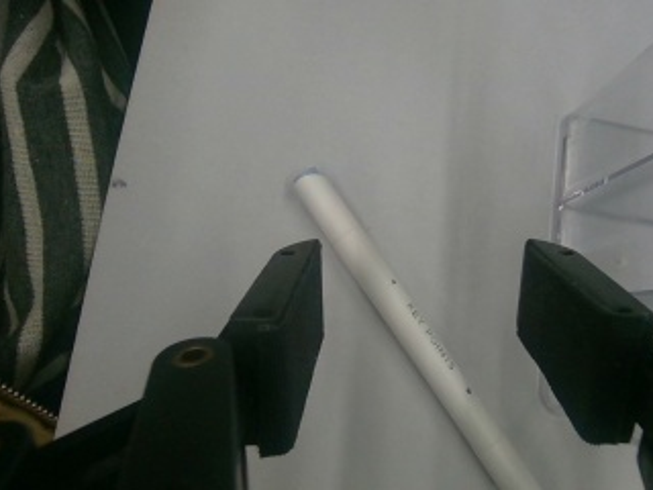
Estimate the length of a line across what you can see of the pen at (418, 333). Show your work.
True span: about 1.2 cm
Edges: (401, 345), (428, 327)
Span in the image = sqrt((428 - 401)^2 + (345 - 327)^2) = 32 px
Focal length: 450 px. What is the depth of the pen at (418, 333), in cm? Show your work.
Distance from the camera = focal length * true span / span in the image = 450 * 1.2 / 32 = 16.9 cm
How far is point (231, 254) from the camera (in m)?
0.166
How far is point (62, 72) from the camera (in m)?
0.192
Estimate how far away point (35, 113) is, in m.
0.183
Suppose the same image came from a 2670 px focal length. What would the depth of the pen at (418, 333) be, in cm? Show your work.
Distance from the camera = focal length * true span / span in the image = 2670 * 1.2 / 32 = 100.1 cm
